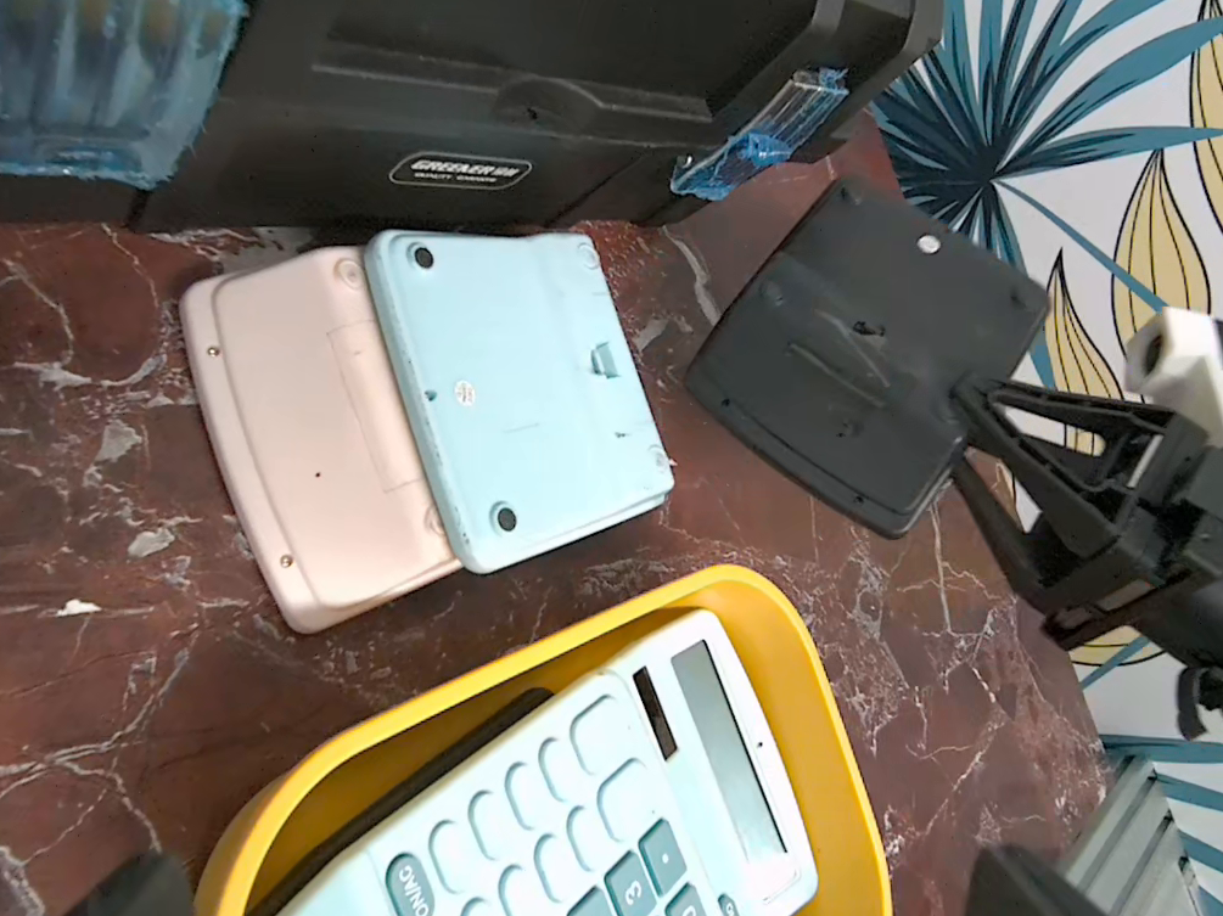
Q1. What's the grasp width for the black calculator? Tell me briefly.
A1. My estimate is 0.106 m.

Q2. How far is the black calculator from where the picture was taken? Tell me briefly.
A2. Approximately 0.375 m.

